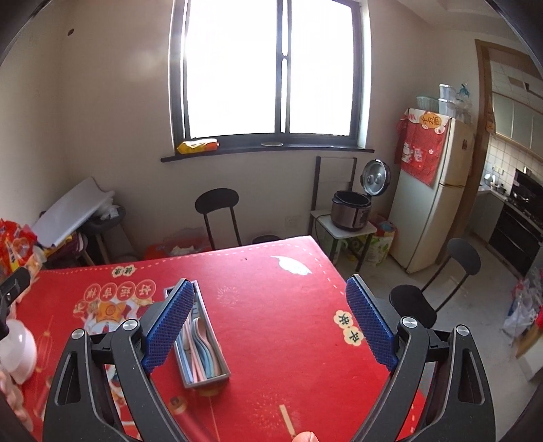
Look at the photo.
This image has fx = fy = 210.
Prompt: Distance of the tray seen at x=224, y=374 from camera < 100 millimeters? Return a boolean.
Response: False

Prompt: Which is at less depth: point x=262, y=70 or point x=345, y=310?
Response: Going with point x=345, y=310.

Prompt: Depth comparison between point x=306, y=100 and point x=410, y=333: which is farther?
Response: Point x=306, y=100 is deeper.

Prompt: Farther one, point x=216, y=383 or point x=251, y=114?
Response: Probably point x=251, y=114.

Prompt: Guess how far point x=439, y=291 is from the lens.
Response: Estimated at 1353 millimeters.

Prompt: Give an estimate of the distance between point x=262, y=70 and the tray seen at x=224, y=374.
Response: Roughly 1541 millimeters.

